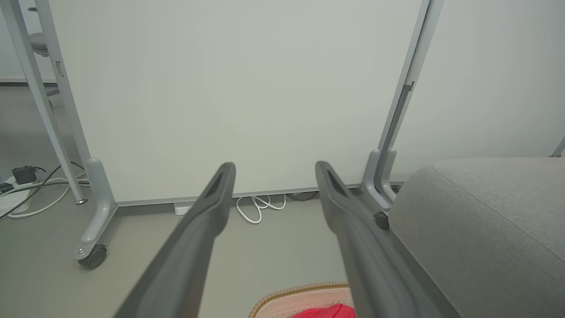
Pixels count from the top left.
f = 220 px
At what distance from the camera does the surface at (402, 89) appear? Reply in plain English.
Its depth is about 75 cm.
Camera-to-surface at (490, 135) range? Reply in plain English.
That's 94 cm.
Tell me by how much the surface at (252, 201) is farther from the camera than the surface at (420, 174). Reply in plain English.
Around 30 cm, I think.
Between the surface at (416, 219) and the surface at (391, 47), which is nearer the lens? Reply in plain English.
Pretty sure it's the surface at (416, 219).
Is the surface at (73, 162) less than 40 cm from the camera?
Nope.
